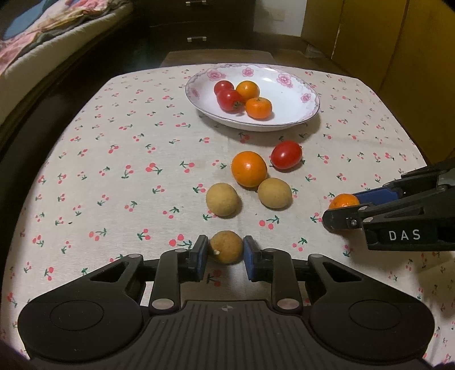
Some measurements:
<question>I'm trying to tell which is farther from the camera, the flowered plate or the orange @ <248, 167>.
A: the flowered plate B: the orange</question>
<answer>A</answer>
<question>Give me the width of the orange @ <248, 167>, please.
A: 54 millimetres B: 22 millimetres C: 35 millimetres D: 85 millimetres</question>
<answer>C</answer>
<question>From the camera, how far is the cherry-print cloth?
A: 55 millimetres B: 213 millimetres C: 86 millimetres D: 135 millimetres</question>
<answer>B</answer>
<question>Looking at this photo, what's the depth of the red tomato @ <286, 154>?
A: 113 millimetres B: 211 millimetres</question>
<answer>B</answer>
